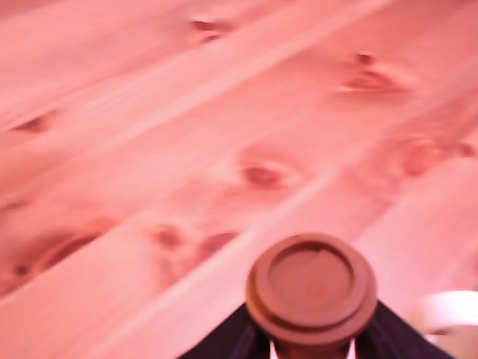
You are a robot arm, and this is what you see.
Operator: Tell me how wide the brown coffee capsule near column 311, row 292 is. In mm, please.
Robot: about 29 mm
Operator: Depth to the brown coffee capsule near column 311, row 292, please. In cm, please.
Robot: about 10.1 cm
